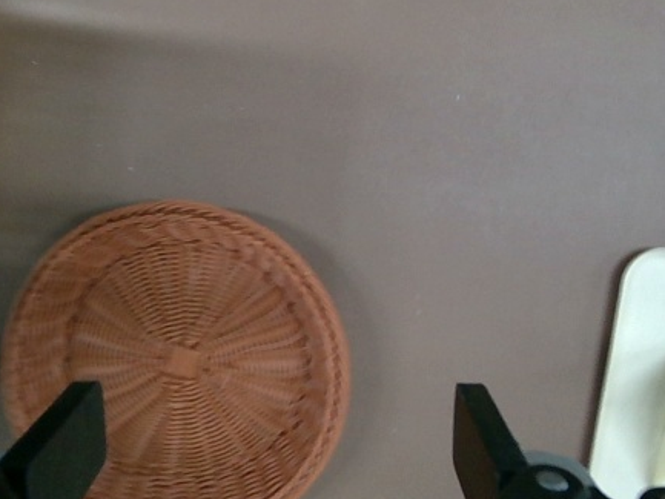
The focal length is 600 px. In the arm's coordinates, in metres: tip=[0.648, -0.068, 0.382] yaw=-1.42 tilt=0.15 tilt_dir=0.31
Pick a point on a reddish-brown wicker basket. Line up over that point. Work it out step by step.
Reddish-brown wicker basket: at (178, 361)
Spot straight below the gripper: (323, 248)
Gap right in the image ≈ -0.131 m
Gap up in the image ≈ -0.099 m
Image right, in the arm's axes = (cos(yaw), sin(yaw)) = (cos(-1.42), sin(-1.42)) = (0.150, -0.989)
Image up, in the arm's axes = (-sin(yaw), cos(yaw)) = (0.989, 0.150)
Move = gap right * image right + gap up * image up = -0.131 * (0.150, -0.989) + (-0.099) * (0.989, 0.150) = (-0.118, 0.115) m
Goal = tip + move = (0.648, -0.068) + (-0.118, 0.115) = (0.530, 0.047) m
Length of the move = sqrt((-0.118)^2 + 0.115^2) = 0.165 m
Already lined up (within 0.02 m)? 0.165 >= 0.02, so no
